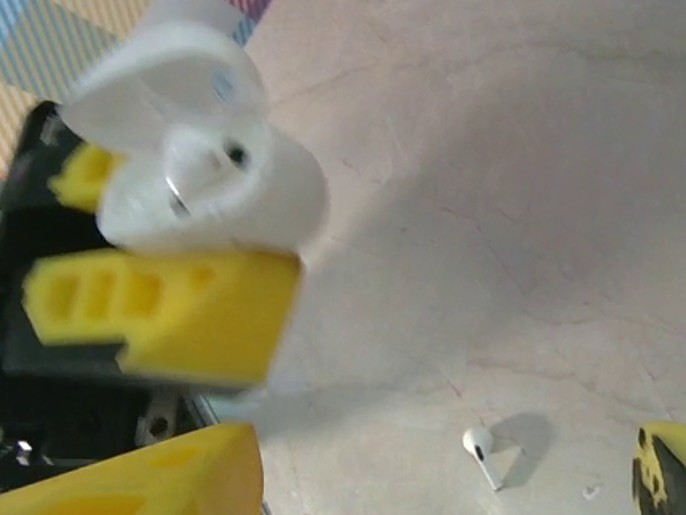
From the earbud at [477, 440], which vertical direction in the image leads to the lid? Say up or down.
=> Up.
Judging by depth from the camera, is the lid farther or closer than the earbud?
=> Closer.
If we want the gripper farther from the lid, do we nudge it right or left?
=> Right.
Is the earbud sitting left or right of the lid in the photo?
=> Right.
